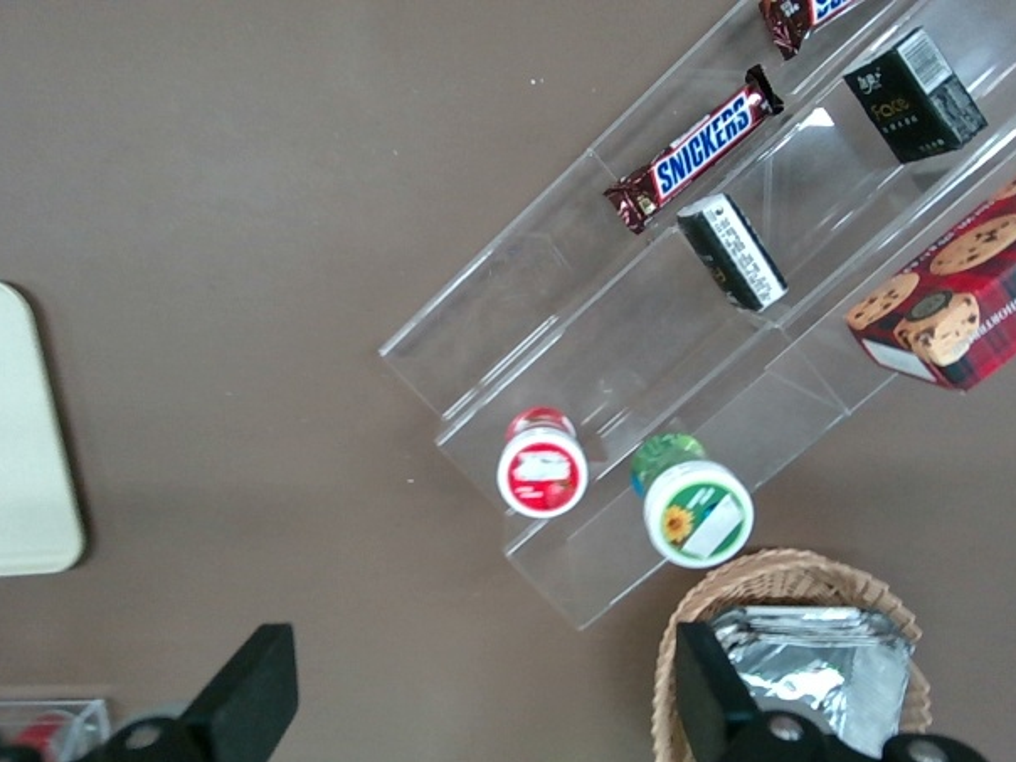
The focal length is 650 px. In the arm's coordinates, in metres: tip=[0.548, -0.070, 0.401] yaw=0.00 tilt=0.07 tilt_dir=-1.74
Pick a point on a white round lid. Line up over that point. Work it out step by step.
White round lid: pixel (542, 478)
Going straight down, the gripper lands at: (525, 371)
Error right in the image ≈ 0.012 m
Error up in the image ≈ -0.041 m
Image right, in the arm's axes = (cos(yaw), sin(yaw)) = (cos(0.00), sin(0.00)) = (1.000, 0.000)
Image up, in the arm's axes = (-sin(yaw), cos(yaw)) = (0.000, 1.000)
Move = error right * image right + error up * image up = 0.012 * (1.000, 0.000) + (-0.041) * (0.000, 1.000) = (0.012, -0.041) m
Goal = tip + move = (0.548, -0.070) + (0.012, -0.041) = (0.560, -0.111) m
Distance to move = sqrt(0.012^2 + (-0.041)^2) = 0.043 m
Already lined up (within 0.02 m)? 0.043 >= 0.02, so no
